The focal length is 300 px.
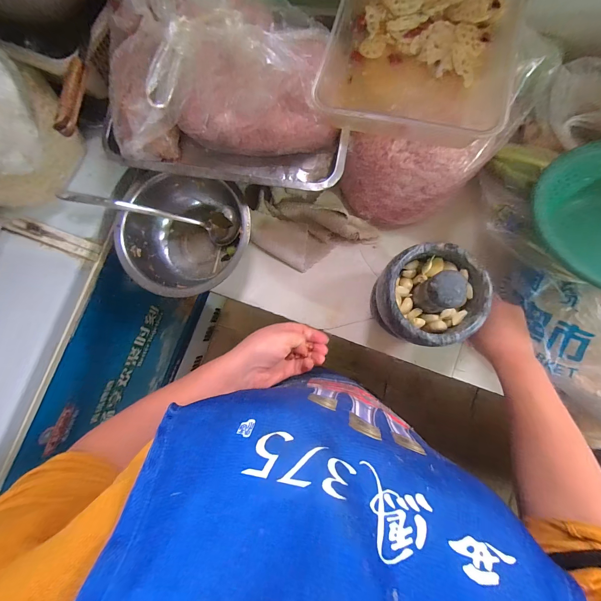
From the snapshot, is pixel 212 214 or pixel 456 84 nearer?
pixel 456 84

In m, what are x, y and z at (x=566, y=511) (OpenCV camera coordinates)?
(0.257, 0.204, 0.291)

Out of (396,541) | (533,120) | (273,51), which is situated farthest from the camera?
(533,120)

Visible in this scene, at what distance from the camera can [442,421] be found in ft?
4.006

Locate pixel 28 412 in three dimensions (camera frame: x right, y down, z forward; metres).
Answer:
(-0.480, 0.198, 0.532)

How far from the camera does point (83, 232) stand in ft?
1.746

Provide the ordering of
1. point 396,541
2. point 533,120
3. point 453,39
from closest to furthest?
point 396,541 < point 453,39 < point 533,120

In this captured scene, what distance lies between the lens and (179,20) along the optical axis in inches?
13.39

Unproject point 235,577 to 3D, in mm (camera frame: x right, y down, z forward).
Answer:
(-31, 133, 145)

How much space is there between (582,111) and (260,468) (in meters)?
0.664

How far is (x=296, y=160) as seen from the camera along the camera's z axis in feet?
1.577

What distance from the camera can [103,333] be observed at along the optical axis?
64.0 cm

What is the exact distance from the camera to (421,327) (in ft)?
1.389

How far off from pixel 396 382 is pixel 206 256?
1082mm

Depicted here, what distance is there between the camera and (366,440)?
0.754ft

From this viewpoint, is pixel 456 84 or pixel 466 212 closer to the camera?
pixel 456 84

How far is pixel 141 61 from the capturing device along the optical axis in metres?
0.385

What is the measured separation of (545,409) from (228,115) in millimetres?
546

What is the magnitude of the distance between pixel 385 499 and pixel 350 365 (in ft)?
4.190

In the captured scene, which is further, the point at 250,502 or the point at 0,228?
the point at 0,228

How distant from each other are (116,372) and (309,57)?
771mm

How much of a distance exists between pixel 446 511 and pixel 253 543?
121 mm

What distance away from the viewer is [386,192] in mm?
485
